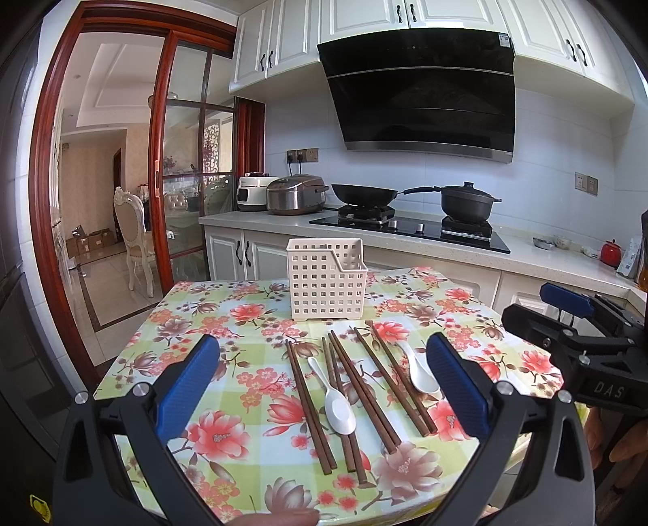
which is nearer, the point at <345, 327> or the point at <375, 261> point at <345, 327>
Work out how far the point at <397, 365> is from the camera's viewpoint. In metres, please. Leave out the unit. 0.352
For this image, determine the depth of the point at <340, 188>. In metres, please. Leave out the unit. 1.052
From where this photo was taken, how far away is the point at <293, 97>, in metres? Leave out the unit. 1.471
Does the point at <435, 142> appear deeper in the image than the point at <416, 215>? no
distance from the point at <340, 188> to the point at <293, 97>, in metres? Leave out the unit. 0.997
